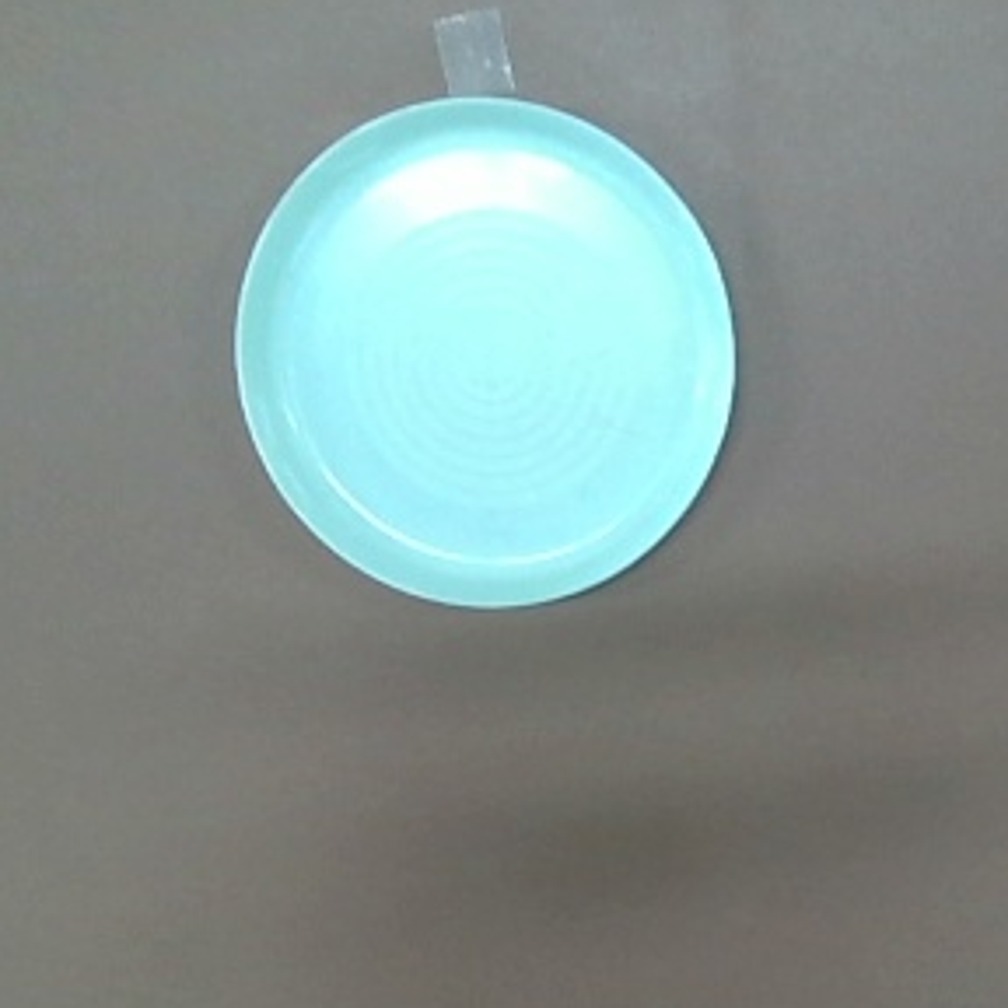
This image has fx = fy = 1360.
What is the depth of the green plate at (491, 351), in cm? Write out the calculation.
Actual size: about 18.6 cm
Edge pixels: (303, 172), (667, 536)
Size in the image = sqrt((667 - 303)^2 + (536 - 172)^2) = 515 px
Distance from the camera = focal length * actual size / size in the image = 1360 * 18.6 / 515 = 49.1 cm
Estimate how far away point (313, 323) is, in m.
0.507
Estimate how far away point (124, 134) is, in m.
0.496
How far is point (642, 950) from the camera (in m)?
0.568
